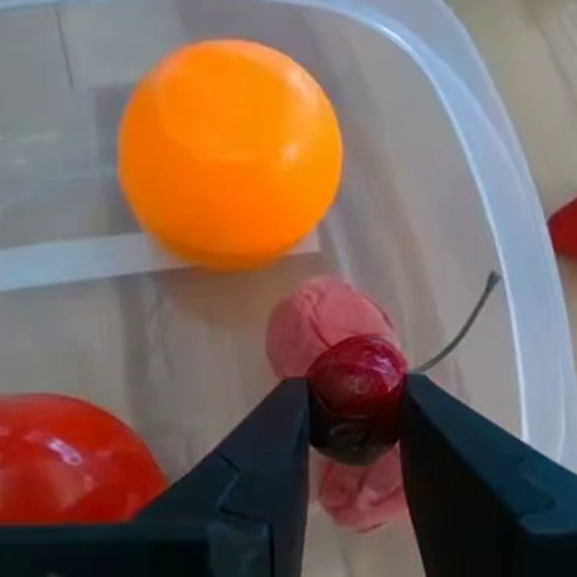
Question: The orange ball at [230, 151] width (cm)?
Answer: 5.1 centimetres.

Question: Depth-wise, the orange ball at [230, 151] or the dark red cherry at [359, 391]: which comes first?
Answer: The dark red cherry.

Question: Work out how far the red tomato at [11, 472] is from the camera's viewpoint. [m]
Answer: 0.093 metres.

